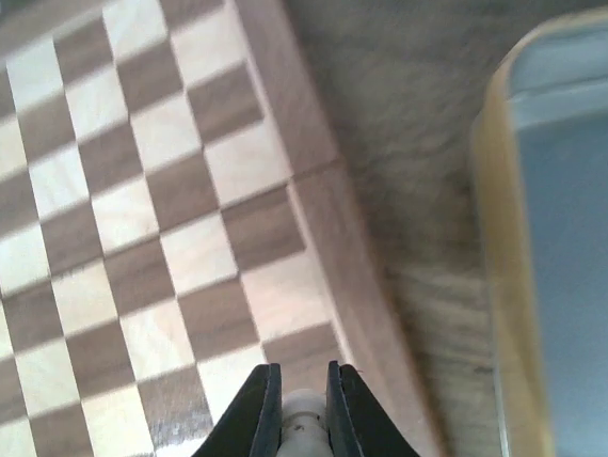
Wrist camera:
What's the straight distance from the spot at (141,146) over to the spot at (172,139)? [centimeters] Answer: 1.6 centimeters
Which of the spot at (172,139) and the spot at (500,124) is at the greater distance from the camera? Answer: the spot at (172,139)
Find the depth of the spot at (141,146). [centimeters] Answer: 19.2 centimeters
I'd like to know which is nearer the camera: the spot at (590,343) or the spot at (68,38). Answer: the spot at (590,343)
